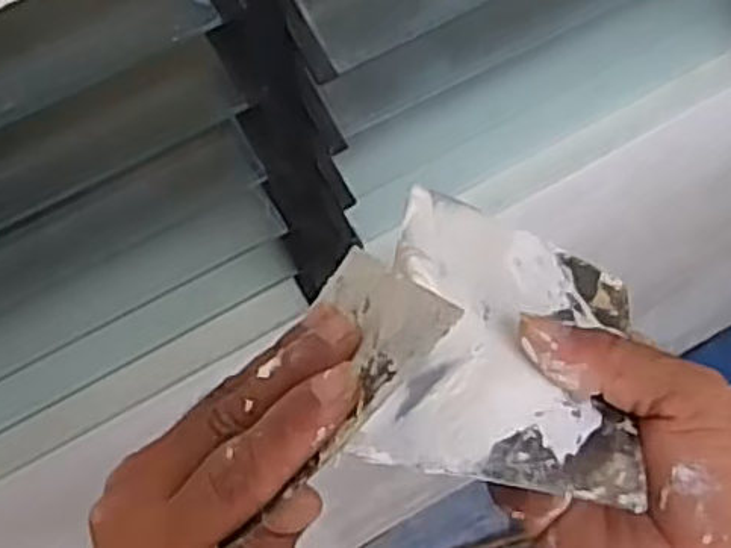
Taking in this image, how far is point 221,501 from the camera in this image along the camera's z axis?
258 mm

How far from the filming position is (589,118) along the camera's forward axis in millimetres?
979

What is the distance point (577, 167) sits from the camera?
3.477 ft

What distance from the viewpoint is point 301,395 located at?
10.28 inches

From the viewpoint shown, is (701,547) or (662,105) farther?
(662,105)

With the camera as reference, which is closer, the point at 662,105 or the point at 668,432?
the point at 668,432

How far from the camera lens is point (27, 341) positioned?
34.86 inches

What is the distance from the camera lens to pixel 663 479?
286 millimetres

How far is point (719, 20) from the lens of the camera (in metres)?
0.99

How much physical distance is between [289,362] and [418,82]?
1.637 ft

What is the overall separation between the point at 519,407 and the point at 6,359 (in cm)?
72.0

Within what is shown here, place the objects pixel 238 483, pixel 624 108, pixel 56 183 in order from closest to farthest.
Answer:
pixel 238 483 → pixel 56 183 → pixel 624 108

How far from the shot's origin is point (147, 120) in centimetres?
76.0

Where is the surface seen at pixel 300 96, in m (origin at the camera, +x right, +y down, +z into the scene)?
(-0.048, -0.133, 0.679)

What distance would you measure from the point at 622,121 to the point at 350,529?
181.1 cm

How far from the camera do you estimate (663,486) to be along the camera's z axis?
0.29 metres

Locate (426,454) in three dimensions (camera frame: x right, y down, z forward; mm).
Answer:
(17, 51, 258)

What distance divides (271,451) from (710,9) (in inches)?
33.88

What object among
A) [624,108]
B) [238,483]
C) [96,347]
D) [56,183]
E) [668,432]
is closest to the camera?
[238,483]

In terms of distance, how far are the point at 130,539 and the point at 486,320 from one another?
13.5cm

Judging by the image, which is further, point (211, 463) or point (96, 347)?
point (96, 347)

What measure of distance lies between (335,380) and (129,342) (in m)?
0.70

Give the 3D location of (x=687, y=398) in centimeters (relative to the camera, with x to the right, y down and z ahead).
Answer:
(10.2, 3.9, 28.4)
